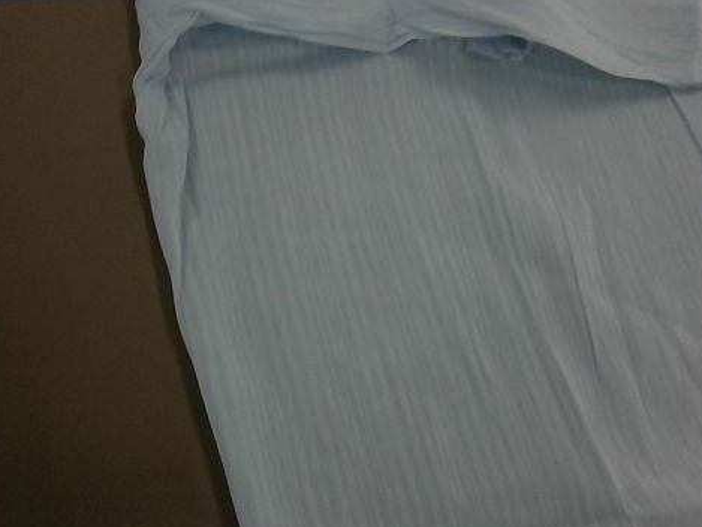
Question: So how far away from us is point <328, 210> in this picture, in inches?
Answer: Approx. 12.3 inches

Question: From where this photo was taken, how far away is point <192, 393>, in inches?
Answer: Approx. 10.9 inches

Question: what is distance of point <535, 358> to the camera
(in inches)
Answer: Approx. 12.4 inches

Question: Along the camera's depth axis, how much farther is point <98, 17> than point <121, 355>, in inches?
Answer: Approx. 1.7 inches

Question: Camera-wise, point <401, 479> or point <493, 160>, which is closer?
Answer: Point <401, 479>

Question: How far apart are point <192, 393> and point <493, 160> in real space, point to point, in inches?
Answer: Approx. 7.1 inches

